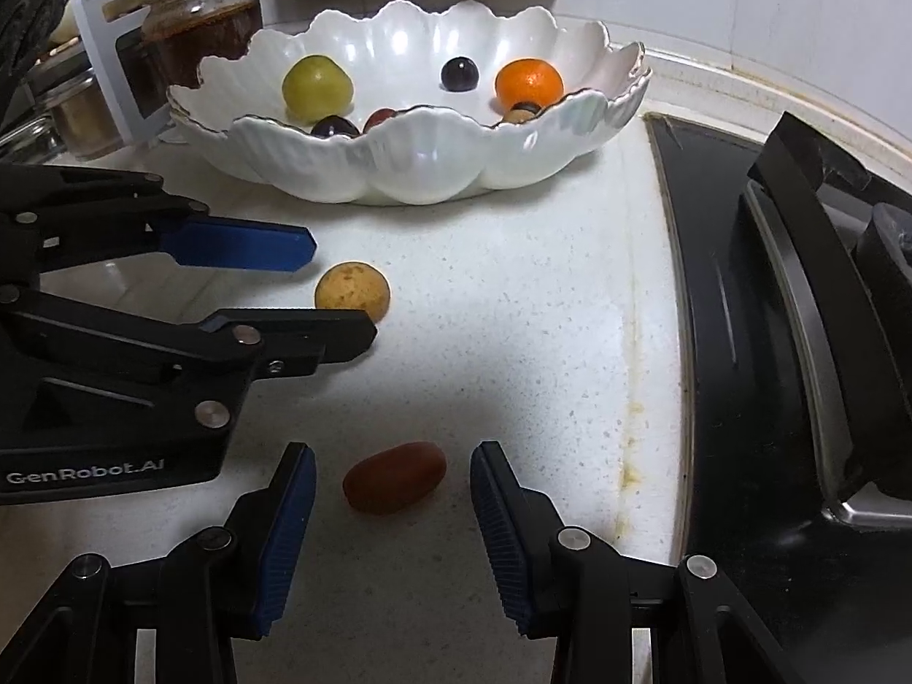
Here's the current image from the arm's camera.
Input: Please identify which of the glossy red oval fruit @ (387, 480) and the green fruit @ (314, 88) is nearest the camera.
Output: Comparing how far the glossy red oval fruit @ (387, 480) and the green fruit @ (314, 88) are from the camera, the nearer is the glossy red oval fruit.
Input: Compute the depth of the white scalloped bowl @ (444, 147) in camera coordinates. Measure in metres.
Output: The white scalloped bowl @ (444, 147) is at a depth of 0.148 m.
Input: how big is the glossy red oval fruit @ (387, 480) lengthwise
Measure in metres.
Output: Lengthwise, the glossy red oval fruit @ (387, 480) comes in at around 0.030 m.
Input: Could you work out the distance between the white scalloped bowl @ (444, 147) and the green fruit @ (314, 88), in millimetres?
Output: A string stretched from the white scalloped bowl @ (444, 147) to the green fruit @ (314, 88) would measure 162 mm.
